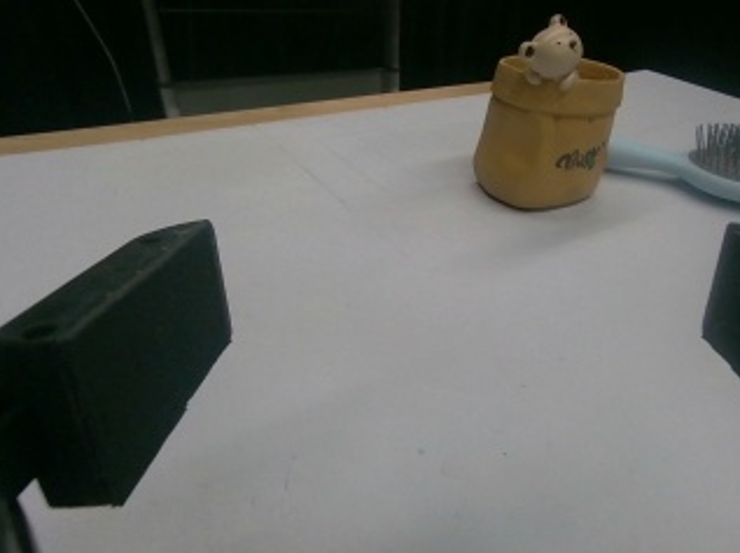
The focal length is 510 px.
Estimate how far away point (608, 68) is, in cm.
30.8
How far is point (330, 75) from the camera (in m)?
1.746
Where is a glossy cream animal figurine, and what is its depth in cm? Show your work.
Location: (552, 52)
Opposite edges: (534, 36), (575, 81)
Span in the image = √((575 − 534)² + (81 − 36)²) = 61 px
Physical span ≈ 3.2 cm
Depth = focal length × physical span / span in the image = 510 × 3.2 / 61 = 26.8 cm
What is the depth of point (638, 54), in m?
1.021
